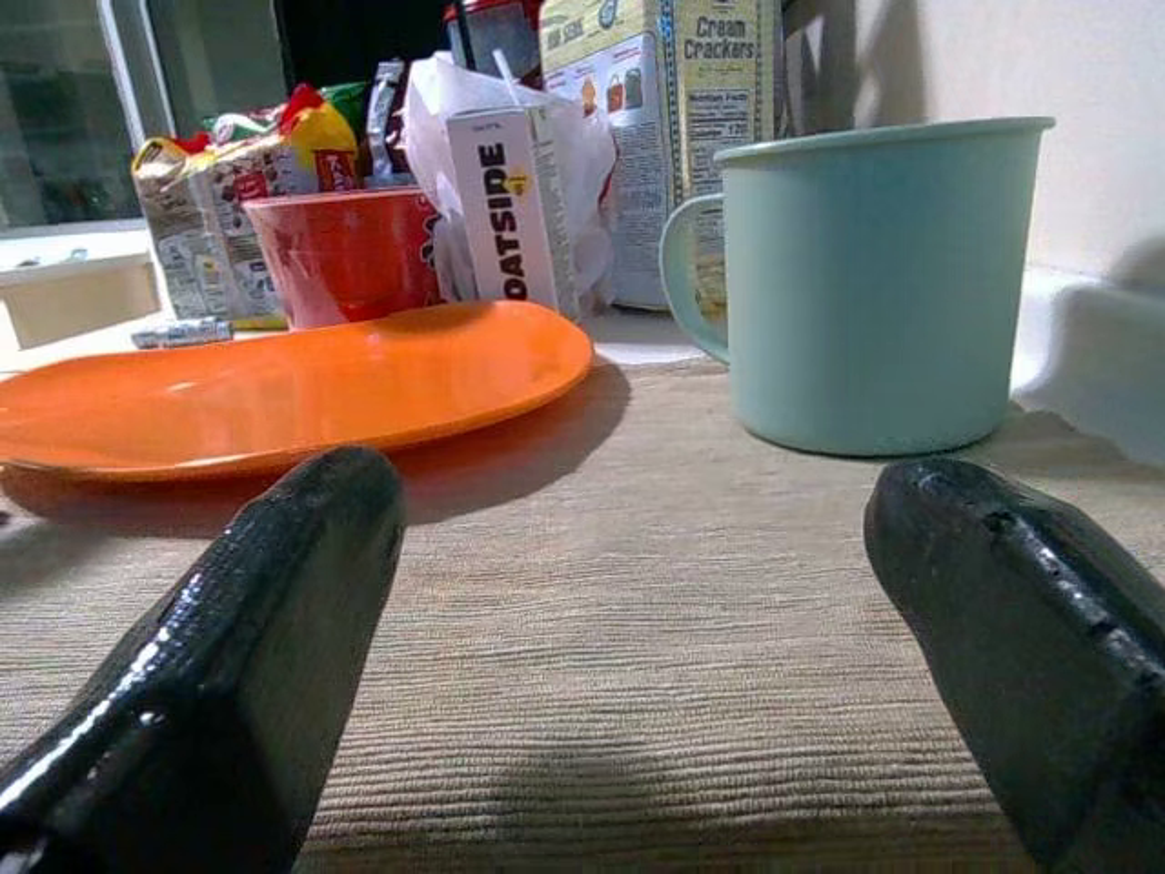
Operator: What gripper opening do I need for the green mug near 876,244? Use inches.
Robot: 4.4 inches.
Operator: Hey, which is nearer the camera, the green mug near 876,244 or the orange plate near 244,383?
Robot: The green mug.
